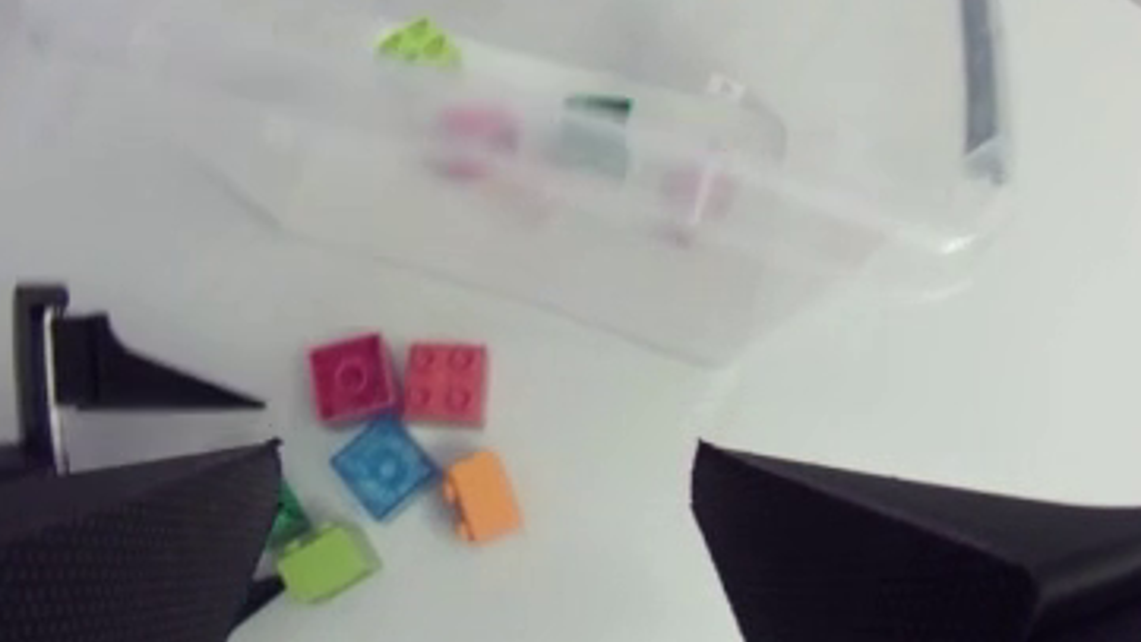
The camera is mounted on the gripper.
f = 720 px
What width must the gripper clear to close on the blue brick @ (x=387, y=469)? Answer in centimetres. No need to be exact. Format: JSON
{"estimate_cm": 3}
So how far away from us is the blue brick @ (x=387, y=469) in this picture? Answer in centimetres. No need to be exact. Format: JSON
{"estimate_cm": 27}
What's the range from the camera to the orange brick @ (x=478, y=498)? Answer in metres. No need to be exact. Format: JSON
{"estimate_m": 0.25}
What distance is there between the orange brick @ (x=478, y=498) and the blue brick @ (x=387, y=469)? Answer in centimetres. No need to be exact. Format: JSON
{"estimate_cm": 4}
